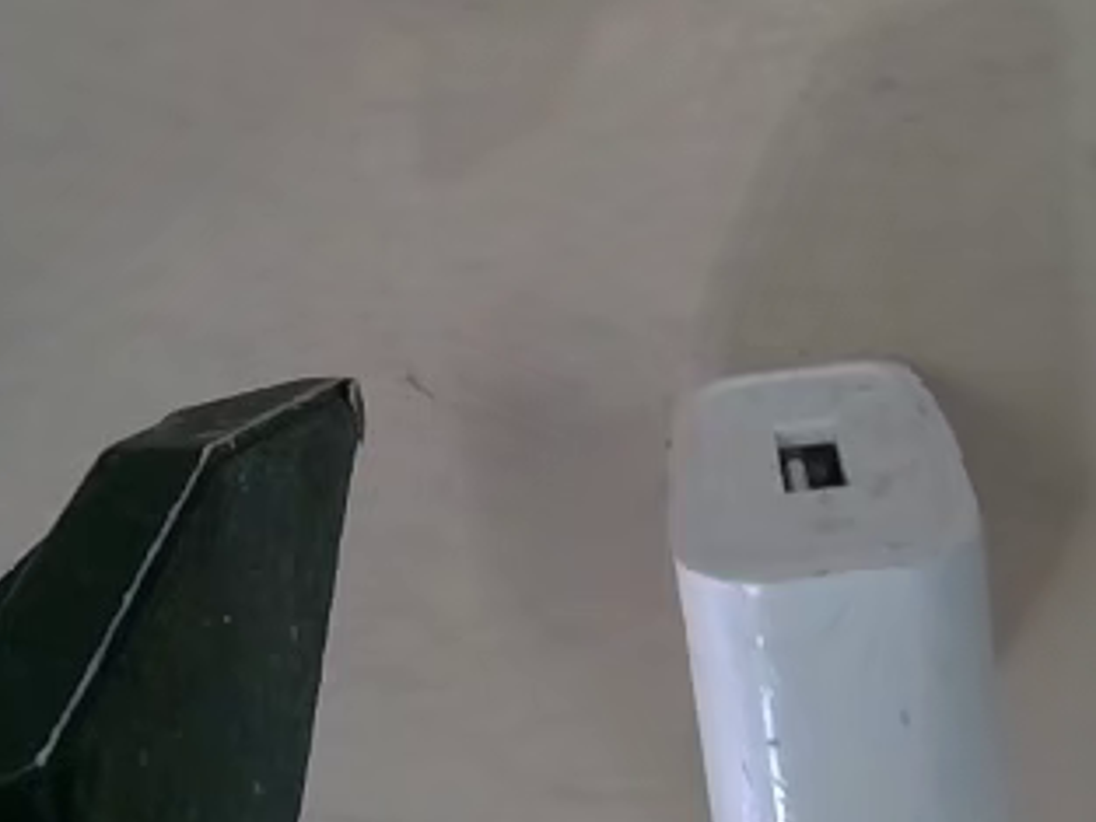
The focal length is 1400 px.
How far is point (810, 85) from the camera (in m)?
0.122
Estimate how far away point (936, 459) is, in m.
0.109
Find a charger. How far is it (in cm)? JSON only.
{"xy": [842, 676], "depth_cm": 9.9}
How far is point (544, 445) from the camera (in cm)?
13.0
